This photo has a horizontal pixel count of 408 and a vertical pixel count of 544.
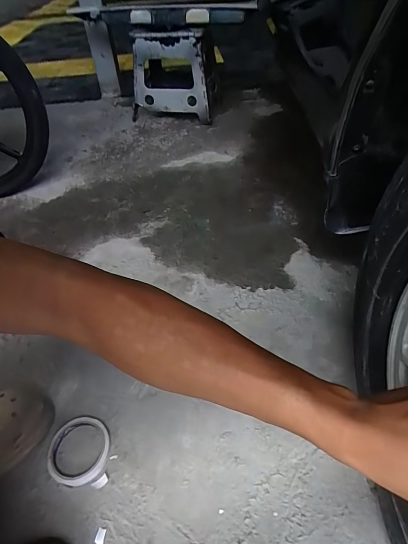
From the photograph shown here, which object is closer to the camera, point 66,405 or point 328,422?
point 328,422

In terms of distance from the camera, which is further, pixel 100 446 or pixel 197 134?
pixel 197 134

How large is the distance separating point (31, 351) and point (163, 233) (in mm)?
420

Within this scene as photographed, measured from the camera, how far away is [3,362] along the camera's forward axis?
64.0 centimetres

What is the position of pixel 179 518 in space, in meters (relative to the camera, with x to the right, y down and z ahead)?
(-0.034, 0.333, 0.447)

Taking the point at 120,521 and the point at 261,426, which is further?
the point at 261,426

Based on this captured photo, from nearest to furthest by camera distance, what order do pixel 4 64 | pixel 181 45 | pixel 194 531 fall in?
pixel 194 531 → pixel 4 64 → pixel 181 45

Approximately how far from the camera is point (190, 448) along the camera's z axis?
0.506 m

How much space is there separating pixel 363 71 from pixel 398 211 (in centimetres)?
14.1

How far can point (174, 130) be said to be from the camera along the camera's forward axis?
4.460 feet

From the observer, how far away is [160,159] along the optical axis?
1.199 meters

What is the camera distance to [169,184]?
3.497 ft

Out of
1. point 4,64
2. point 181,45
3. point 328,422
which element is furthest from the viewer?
point 181,45

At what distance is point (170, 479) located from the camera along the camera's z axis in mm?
480

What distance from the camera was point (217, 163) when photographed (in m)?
1.137

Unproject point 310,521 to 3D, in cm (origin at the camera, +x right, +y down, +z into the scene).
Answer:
(14.1, 32.9, 43.7)

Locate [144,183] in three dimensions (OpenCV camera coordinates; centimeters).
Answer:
(-19.6, -28.9, 108.4)

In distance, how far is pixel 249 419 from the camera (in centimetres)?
53.1

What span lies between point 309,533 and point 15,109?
6.481ft

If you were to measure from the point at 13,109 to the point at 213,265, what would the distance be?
151.3 cm

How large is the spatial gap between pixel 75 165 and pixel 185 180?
0.438m

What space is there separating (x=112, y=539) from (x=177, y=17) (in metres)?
1.584

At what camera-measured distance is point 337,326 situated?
666 mm
